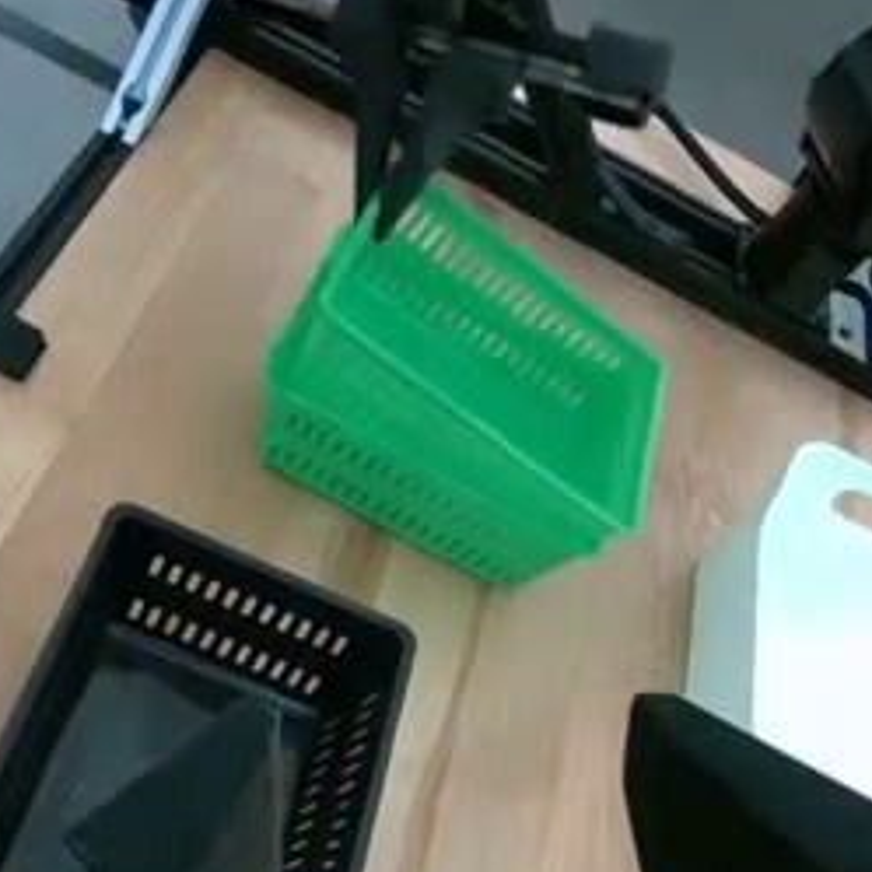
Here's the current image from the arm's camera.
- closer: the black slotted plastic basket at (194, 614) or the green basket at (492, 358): The black slotted plastic basket.
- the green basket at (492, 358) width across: 157 millimeters.
